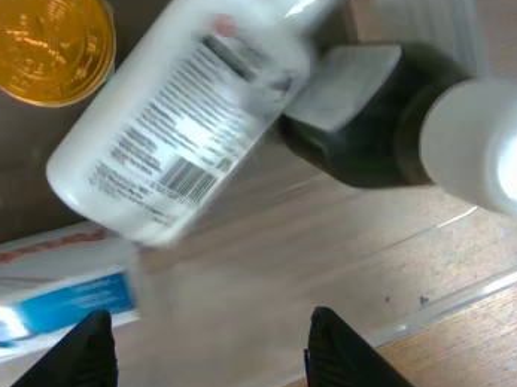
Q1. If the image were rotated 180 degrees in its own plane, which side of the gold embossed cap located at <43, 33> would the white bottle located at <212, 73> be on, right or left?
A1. Left

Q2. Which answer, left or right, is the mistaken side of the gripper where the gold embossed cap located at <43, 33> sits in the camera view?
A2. Right

